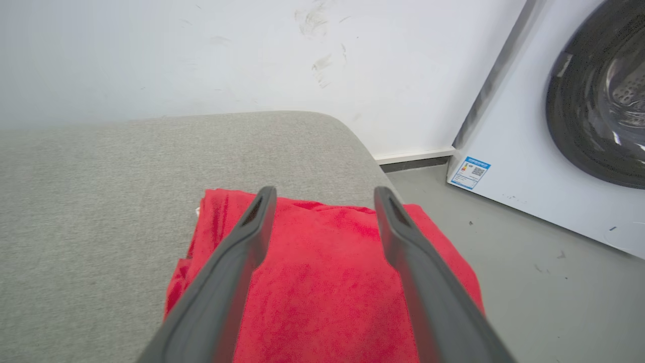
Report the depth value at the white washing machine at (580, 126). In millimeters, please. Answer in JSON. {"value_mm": 571}
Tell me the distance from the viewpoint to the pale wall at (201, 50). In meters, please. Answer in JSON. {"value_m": 0.47}
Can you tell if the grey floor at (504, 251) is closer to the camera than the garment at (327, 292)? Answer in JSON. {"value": false}
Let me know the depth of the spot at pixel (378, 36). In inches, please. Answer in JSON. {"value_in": 21}
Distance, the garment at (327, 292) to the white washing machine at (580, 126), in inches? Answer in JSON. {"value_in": 31}
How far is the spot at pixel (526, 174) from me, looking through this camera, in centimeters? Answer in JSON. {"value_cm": 73}
